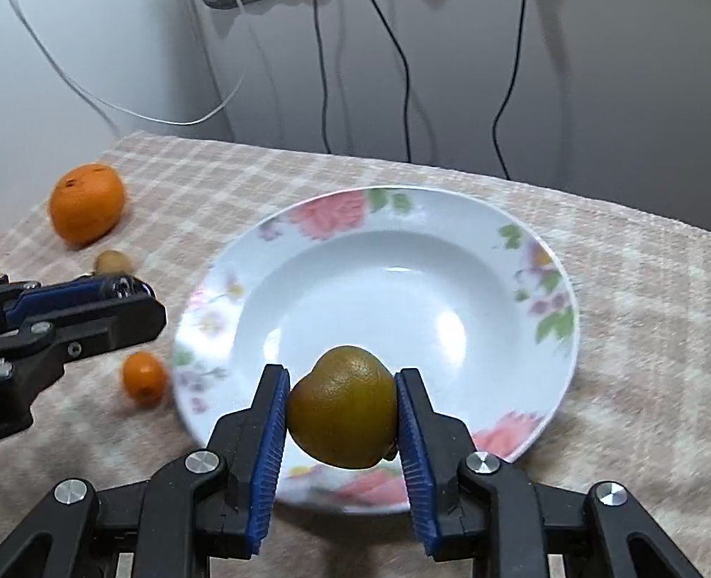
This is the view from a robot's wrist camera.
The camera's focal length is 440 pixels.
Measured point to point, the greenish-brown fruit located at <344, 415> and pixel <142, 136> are 486 millimetres apart.
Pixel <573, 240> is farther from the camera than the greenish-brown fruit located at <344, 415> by 135 millimetres.
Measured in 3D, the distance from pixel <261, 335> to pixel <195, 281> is 83 millimetres.
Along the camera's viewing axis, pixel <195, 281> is 265 millimetres out.
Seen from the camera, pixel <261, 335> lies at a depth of 210 millimetres.
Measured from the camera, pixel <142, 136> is 461 millimetres away.
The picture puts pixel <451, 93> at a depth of 440 millimetres.
